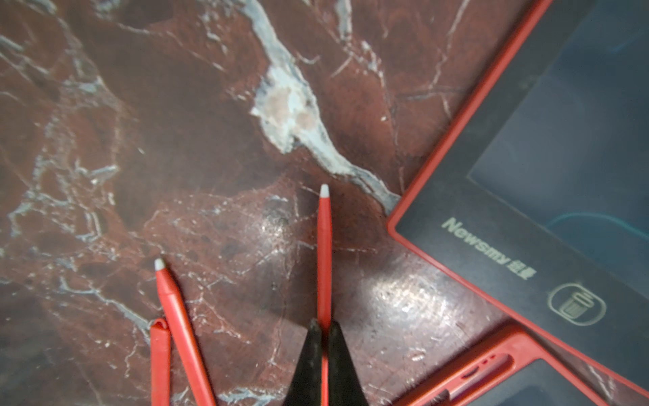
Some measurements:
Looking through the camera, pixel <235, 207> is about 87 mm away.
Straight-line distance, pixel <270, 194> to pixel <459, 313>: 87 mm.
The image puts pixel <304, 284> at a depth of 94 mm.
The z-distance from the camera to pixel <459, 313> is 91 mm.
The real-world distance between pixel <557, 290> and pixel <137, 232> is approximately 162 mm.
